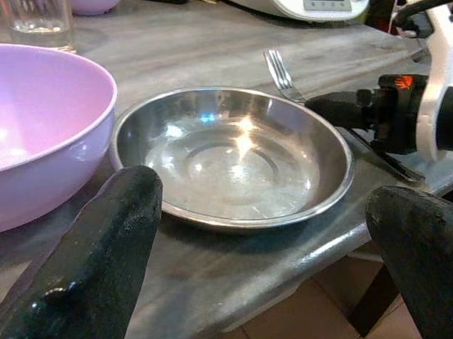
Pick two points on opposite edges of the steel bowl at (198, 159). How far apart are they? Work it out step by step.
Physical size: about 15.0 cm
Opposite edges: (112, 159), (352, 159)
Apparent size = 352 - 112 = 240 px
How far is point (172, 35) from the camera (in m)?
0.463
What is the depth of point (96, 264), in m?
0.060
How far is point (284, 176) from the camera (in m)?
0.237
